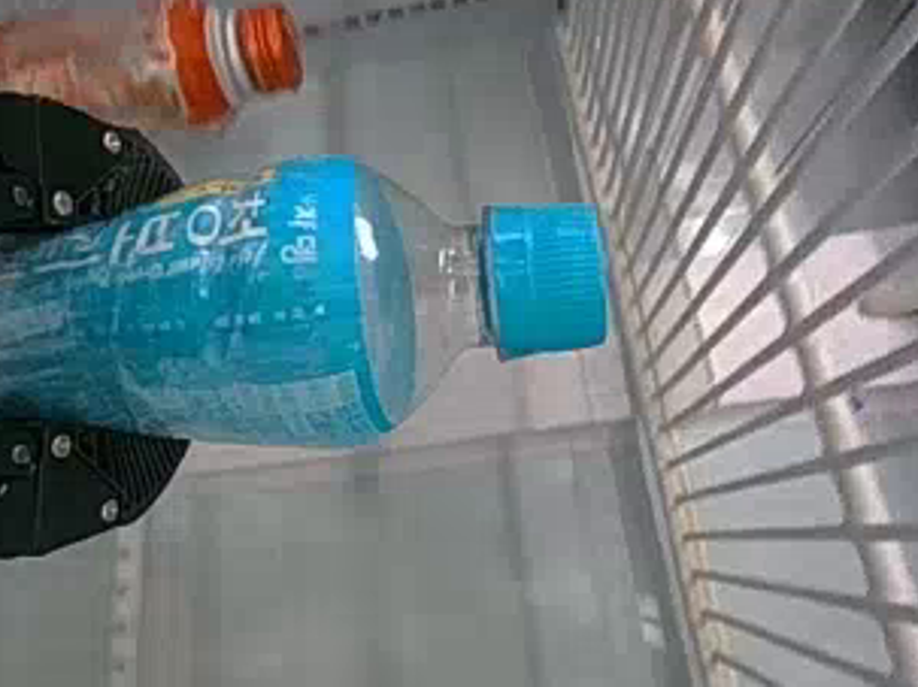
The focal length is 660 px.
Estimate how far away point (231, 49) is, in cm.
27.3
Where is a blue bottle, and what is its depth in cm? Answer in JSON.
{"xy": [256, 316], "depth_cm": 11.3}
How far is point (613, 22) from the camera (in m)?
0.310
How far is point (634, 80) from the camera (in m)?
0.281
